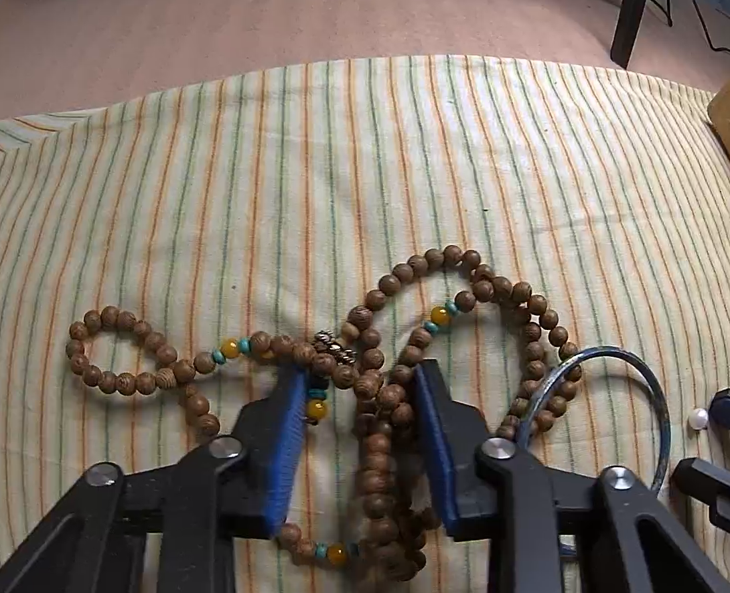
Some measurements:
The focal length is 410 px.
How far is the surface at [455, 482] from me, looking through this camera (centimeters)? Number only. 7.2
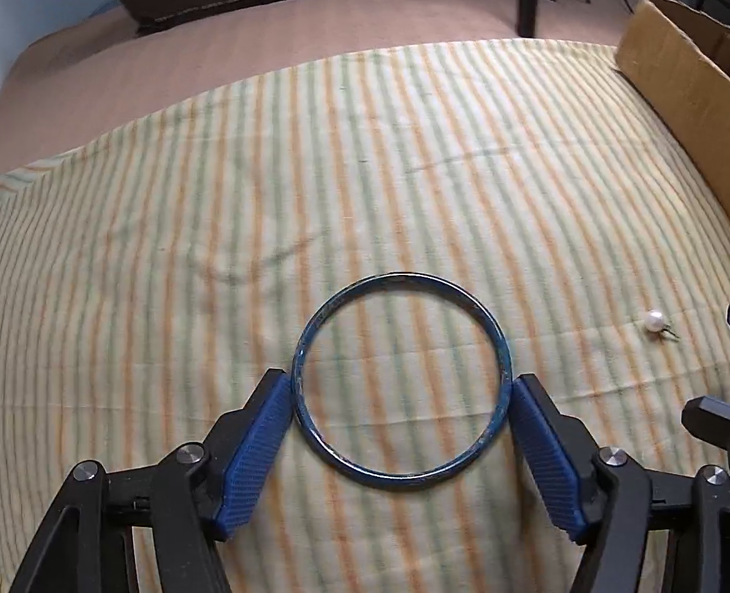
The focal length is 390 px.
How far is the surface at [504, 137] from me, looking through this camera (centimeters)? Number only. 16.1
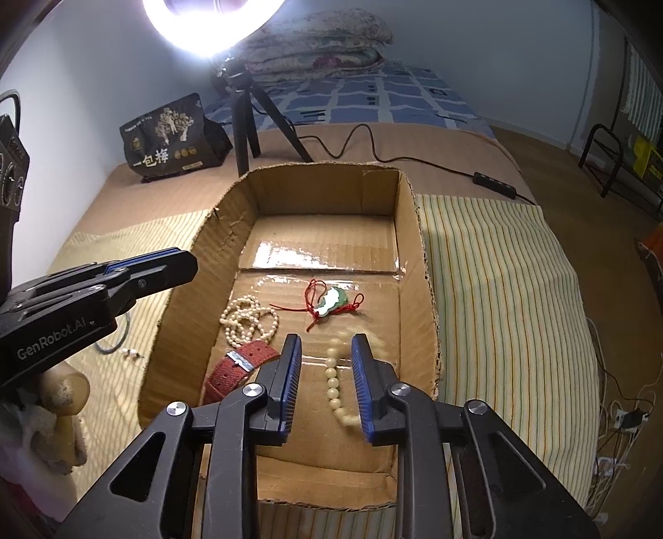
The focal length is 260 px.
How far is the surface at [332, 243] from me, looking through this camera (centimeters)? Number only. 24.5
